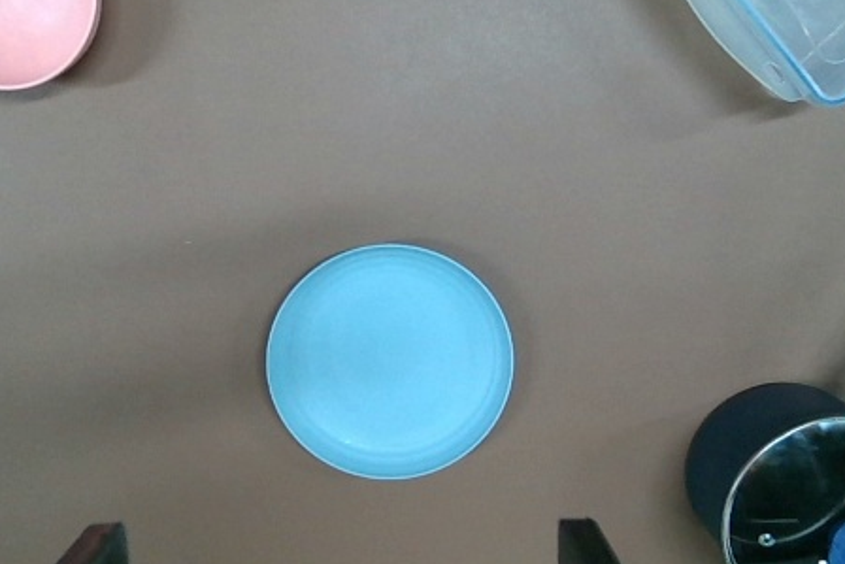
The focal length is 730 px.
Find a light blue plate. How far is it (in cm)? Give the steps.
Position in the image: (387, 363)
Endpoints: (266, 362), (513, 362)
Apparent size = 513 - 266 = 247 px
Actual size ≈ 20.3 cm
Depth = focal length · actual size / apparent size = 730 · 20.3 / 247 = 60.0 cm
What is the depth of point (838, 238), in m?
0.594
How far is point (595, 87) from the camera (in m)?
0.569
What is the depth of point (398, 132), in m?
0.576
